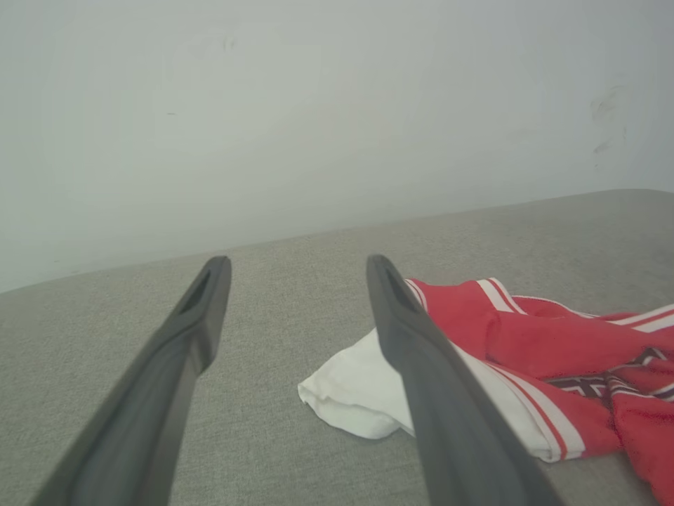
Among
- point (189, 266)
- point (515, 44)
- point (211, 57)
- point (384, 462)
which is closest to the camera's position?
point (384, 462)

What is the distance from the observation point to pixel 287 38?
0.515 m

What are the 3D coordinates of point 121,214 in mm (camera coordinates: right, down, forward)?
(-380, -67, 577)

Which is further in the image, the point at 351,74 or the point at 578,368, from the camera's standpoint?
the point at 351,74

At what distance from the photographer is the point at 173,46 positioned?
1.578 feet

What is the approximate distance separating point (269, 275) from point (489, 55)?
0.553 m

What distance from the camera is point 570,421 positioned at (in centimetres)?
20.3

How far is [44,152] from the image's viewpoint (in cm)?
50.1

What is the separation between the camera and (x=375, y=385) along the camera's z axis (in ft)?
0.773

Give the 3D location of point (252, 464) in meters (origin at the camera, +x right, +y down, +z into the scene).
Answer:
(-0.051, 0.128, 0.206)

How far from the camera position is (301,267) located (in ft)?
1.295

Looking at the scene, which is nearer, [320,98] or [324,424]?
[324,424]

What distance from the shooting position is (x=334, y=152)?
0.619m

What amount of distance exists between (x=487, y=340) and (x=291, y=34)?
0.508m

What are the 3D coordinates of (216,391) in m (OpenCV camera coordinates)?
(-0.088, 0.102, 0.248)

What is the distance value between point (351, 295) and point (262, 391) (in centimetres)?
12.9

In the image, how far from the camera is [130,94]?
0.495 metres

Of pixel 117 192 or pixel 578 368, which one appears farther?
pixel 117 192

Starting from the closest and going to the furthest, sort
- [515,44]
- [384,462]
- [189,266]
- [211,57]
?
[384,462] → [189,266] → [211,57] → [515,44]

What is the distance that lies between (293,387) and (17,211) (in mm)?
607

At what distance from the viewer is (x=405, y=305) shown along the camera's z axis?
0.284 ft

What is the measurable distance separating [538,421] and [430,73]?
565 millimetres

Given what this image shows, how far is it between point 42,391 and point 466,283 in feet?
1.177
